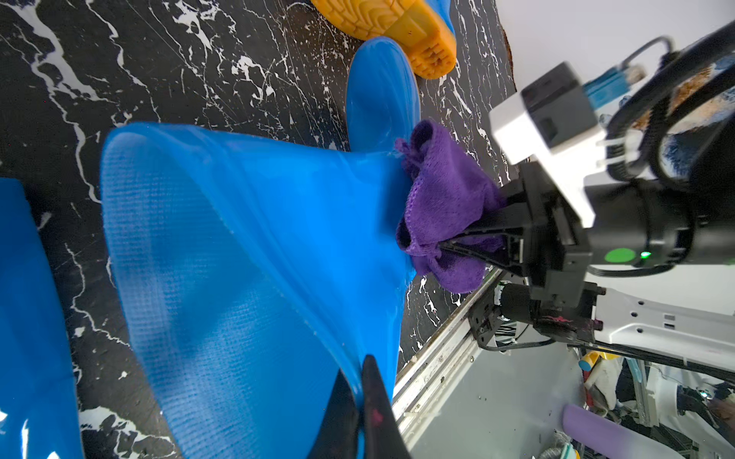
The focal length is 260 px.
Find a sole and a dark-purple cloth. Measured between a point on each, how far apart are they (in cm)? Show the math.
Sole: at (407, 21), depth ≈ 30.6 cm
Dark-purple cloth: at (453, 193), depth ≈ 19.5 cm
Gap across the image ≈ 20.5 cm
Depth gap = 30.6 - 19.5 = 11.1 cm
Distance = √(gap across the image² + depth gap²) = √(20.5² + 11.1²) = 23.3 cm
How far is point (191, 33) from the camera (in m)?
0.227
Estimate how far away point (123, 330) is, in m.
0.194
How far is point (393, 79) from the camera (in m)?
0.234
